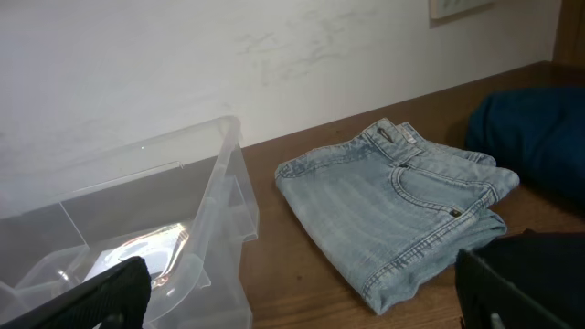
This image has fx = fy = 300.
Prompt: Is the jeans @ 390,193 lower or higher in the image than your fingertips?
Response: higher

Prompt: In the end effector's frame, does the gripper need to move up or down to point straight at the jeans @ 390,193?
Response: down

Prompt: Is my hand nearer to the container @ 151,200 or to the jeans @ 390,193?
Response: the jeans

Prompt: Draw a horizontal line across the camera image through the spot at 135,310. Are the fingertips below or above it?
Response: above

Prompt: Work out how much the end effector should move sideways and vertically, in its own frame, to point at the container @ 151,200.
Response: 206 mm to the left, 159 mm down

